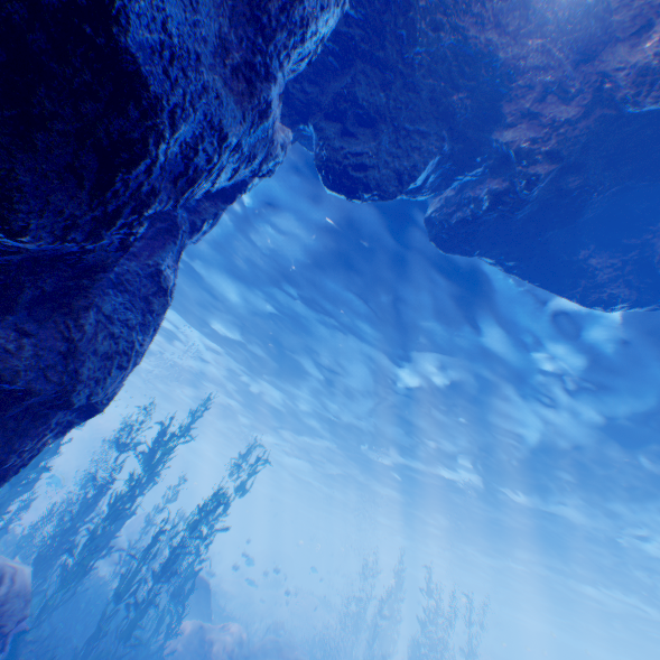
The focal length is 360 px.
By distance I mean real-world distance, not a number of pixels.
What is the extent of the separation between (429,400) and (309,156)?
1180cm

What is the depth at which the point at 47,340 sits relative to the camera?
302 centimetres

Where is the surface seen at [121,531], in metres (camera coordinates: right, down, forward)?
(-16.90, 16.32, 28.76)

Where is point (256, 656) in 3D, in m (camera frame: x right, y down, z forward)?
(-3.23, 14.11, 15.51)

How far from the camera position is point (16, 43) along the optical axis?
1797 mm

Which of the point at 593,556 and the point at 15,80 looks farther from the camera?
the point at 593,556

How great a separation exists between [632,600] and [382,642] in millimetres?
19349

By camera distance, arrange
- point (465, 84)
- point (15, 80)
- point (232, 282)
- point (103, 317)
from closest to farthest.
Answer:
point (15, 80) → point (103, 317) → point (465, 84) → point (232, 282)

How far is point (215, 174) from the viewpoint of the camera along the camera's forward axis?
3564 mm

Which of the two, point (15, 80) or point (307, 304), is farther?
point (307, 304)

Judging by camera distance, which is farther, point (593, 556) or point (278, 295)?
point (593, 556)

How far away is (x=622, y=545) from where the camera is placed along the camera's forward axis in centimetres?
2057

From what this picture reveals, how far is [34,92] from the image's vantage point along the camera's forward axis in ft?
6.29

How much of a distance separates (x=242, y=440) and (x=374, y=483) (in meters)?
15.5

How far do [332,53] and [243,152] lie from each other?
289 cm

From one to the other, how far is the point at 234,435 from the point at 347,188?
36290 millimetres

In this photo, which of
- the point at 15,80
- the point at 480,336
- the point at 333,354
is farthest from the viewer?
the point at 333,354

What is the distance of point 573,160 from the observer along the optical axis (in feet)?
18.4

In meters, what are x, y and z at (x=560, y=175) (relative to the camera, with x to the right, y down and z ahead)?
(3.82, -2.56, 6.01)

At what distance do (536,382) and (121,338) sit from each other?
13114 mm

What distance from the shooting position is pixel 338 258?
38.7ft

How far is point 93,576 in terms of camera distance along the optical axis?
1416 cm

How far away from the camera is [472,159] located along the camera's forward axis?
21.0 ft
